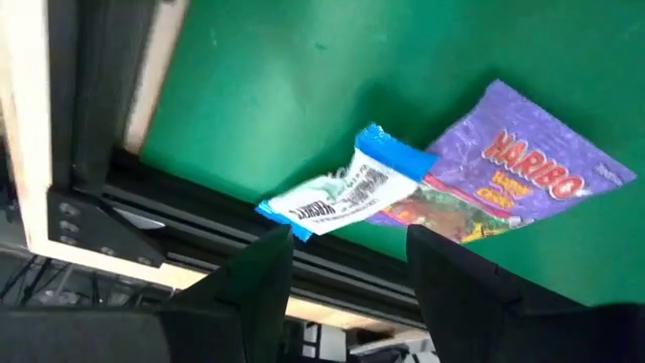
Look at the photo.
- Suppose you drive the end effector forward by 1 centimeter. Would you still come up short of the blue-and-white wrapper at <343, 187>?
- Yes.
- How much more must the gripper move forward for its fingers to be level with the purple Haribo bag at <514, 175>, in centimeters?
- 2.4 centimeters.
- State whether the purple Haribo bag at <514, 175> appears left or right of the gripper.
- Right.
